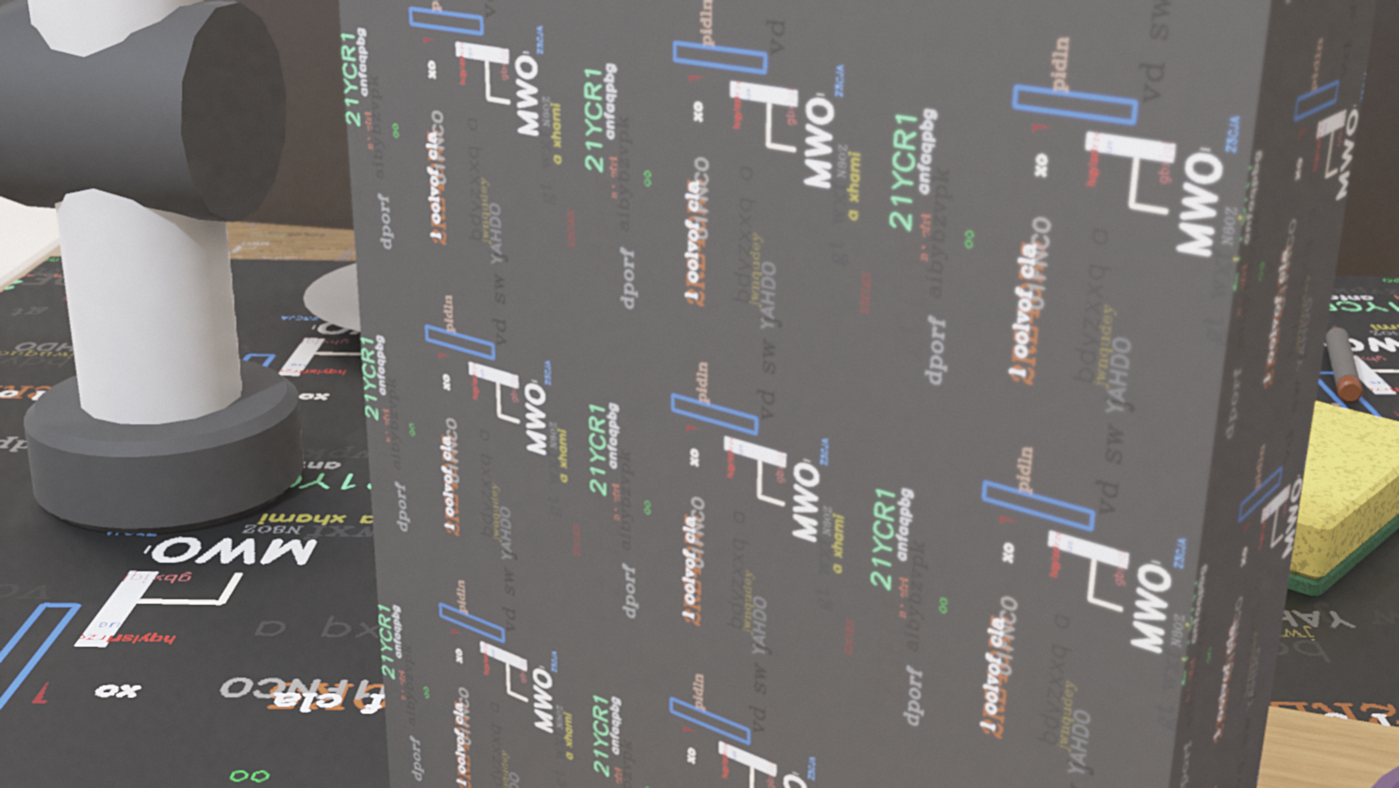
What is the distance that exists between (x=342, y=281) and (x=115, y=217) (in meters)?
0.26

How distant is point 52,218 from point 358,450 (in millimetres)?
1092

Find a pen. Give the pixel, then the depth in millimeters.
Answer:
(1343, 365), 734 millimeters

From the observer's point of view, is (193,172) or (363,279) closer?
(363,279)

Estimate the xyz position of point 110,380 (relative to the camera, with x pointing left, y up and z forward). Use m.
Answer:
(0.207, 0.005, 0.582)

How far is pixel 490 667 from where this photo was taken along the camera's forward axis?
0.37 meters

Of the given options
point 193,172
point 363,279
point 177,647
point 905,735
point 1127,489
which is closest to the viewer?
point 1127,489

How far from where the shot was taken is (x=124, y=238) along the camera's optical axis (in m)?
0.56

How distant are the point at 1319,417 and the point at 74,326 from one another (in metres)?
0.46

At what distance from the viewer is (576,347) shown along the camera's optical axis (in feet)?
1.07

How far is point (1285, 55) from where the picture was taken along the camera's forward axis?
9.33 inches

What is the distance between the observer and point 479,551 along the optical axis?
360 mm

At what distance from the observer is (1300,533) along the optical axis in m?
0.54

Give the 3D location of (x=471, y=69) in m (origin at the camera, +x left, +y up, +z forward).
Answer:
(0.044, 0.063, 0.322)

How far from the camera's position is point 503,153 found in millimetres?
323

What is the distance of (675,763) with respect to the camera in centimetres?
34.2

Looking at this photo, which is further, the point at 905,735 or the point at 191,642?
the point at 191,642

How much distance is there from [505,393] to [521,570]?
0.131 feet
